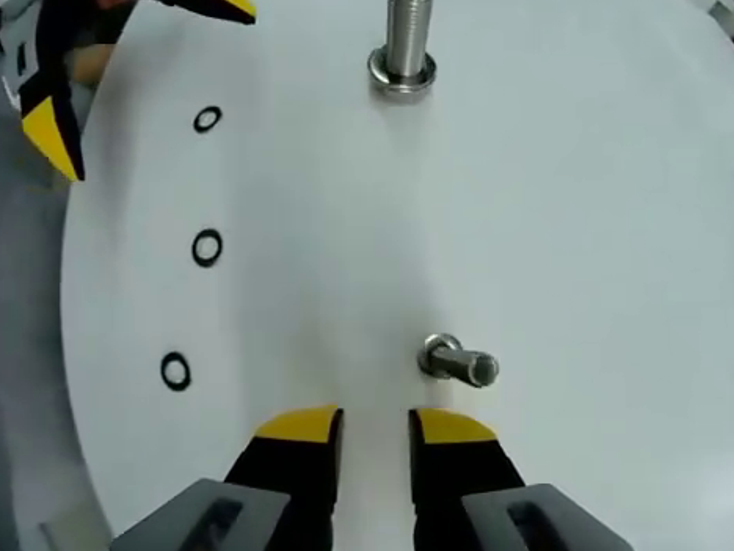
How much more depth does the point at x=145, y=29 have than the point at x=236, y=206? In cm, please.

3.7 cm

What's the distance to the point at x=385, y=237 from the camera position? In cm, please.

14.8 cm

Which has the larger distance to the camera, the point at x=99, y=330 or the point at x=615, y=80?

the point at x=615, y=80

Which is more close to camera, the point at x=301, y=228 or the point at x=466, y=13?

the point at x=301, y=228

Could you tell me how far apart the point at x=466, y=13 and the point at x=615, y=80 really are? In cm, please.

12.8 cm

